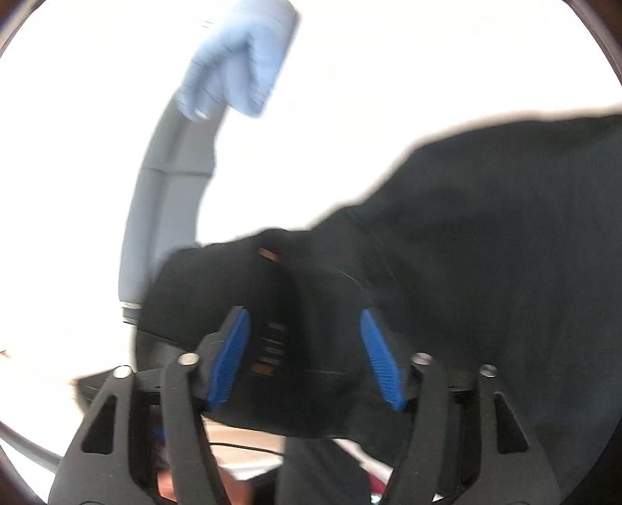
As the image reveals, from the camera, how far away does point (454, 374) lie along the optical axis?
6.6 cm

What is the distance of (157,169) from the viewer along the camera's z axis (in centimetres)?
138.5

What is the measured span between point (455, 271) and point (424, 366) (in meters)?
0.09

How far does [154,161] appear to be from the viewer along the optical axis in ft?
4.50

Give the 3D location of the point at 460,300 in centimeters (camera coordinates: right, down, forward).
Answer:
(9.3, 2.8, 12.5)

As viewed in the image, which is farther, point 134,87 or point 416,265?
point 134,87

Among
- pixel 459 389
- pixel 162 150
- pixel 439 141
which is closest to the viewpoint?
pixel 459 389

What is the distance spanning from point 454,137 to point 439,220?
0.07 m

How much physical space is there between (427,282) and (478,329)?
0.05 m

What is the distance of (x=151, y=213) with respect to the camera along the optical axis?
1.36m

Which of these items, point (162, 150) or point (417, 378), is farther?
point (162, 150)

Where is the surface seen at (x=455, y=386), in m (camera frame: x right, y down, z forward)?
(0.049, 0.044, 0.061)

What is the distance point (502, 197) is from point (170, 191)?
1.75 m

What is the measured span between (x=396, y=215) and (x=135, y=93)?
107.74 inches

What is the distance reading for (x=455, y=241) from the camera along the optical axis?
0.14 m

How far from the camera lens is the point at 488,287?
0.11m

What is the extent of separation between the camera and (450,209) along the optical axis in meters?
0.14

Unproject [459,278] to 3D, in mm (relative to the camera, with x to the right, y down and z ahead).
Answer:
(94, 15, 129)

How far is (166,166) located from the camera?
142.3 centimetres

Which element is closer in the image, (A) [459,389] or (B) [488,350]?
(A) [459,389]

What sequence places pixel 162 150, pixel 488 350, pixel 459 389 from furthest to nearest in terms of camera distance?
pixel 162 150
pixel 488 350
pixel 459 389

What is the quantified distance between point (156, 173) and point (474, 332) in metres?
1.83

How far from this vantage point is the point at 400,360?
0.07m
